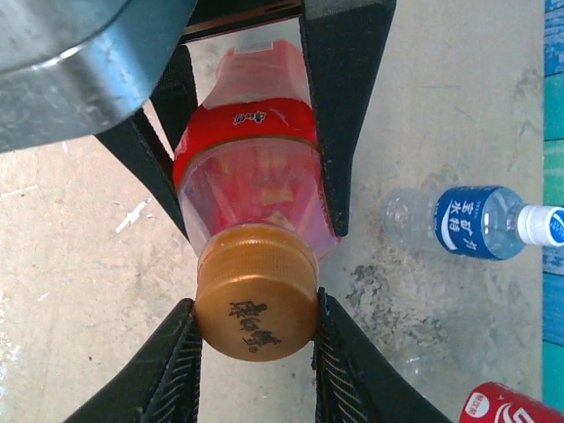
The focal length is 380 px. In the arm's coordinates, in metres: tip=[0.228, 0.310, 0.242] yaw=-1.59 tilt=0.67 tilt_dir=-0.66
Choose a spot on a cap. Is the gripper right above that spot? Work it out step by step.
Cap: at (257, 306)
Going straight down, the gripper lands at: (257, 316)
Error right in the picture: about -0.005 m
Error up in the picture: about 0.005 m
Picture right, in the arm's axes = (cos(yaw), sin(yaw)) = (cos(-1.59), sin(-1.59)) = (-0.019, -1.000)
Picture up, in the arm's axes = (-sin(yaw), cos(yaw)) = (1.000, -0.019)
Move = error right * picture right + error up * picture up = -0.005 * (-0.019, -1.000) + 0.005 * (1.000, -0.019) = (0.005, 0.005) m
Goal = tip + move = (0.228, 0.310) + (0.005, 0.005) = (0.233, 0.315) m
Length of the move = sqrt(0.005^2 + 0.005^2) = 0.007 m
Lined up (within 0.02 m)? 0.007 < 0.02, so yes
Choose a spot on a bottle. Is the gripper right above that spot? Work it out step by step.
Bottle: at (246, 154)
Going straight down, the gripper lands at: (257, 316)
Error right in the picture: about 0.004 m
Error up in the picture: about 0.043 m
Picture right, in the arm's axes = (cos(yaw), sin(yaw)) = (cos(-1.59), sin(-1.59)) = (-0.019, -1.000)
Picture up, in the arm's axes = (-sin(yaw), cos(yaw)) = (1.000, -0.019)
Move = error right * picture right + error up * picture up = 0.004 * (-0.019, -1.000) + 0.043 * (1.000, -0.019) = (0.043, -0.005) m
Goal = tip + move = (0.228, 0.310) + (0.043, -0.005) = (0.271, 0.305) m
Length of the move = sqrt(0.043^2 + (-0.005)^2) = 0.043 m
Lined up (within 0.02 m)? 0.043 >= 0.02, so no
